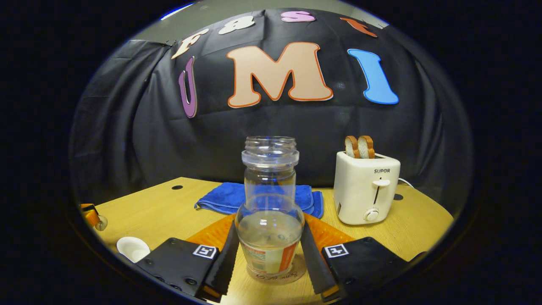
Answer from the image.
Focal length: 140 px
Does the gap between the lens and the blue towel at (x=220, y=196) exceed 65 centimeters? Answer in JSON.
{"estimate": false}
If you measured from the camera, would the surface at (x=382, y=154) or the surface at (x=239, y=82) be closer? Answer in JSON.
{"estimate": "surface at (x=382, y=154)"}
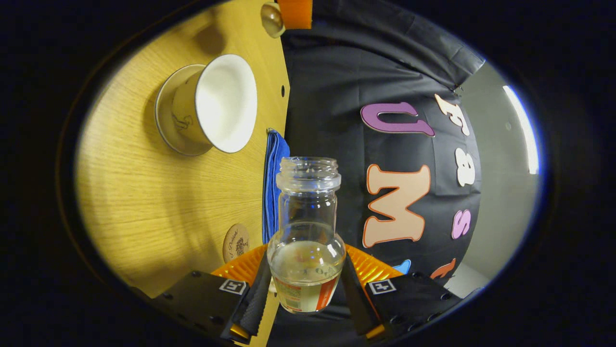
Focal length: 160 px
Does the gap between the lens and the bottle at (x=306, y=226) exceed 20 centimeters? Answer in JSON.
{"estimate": false}
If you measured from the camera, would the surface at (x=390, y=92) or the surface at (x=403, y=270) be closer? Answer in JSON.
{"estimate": "surface at (x=403, y=270)"}
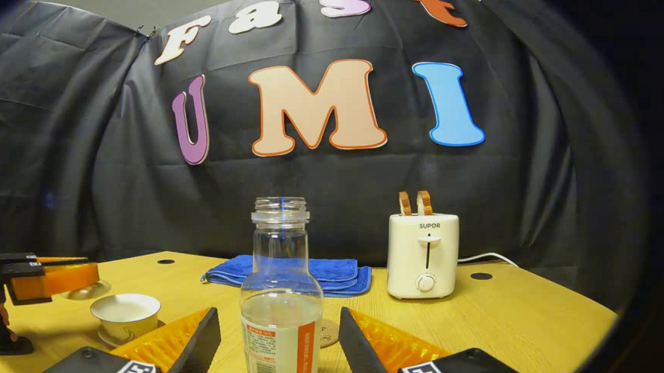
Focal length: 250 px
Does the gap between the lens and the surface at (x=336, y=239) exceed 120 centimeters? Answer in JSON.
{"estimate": false}
